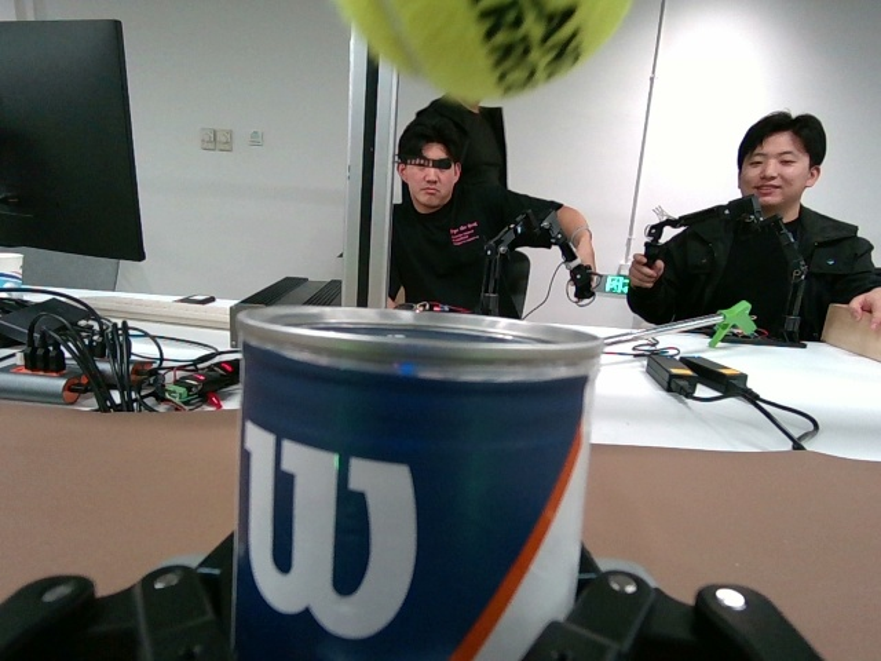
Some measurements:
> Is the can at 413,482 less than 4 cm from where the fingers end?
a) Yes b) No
b
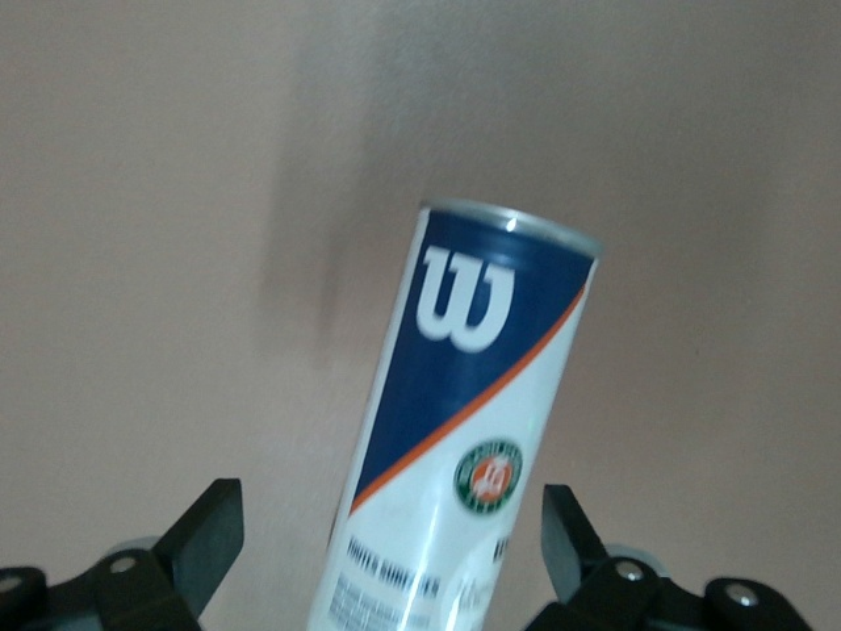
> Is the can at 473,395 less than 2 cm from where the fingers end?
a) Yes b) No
b
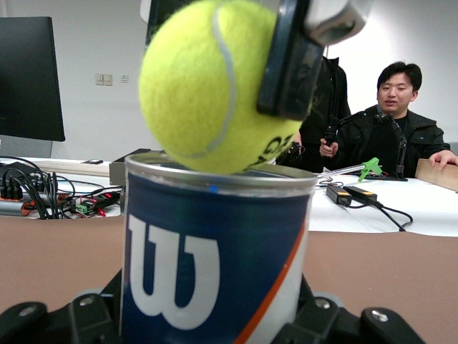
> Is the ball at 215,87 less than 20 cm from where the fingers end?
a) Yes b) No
a
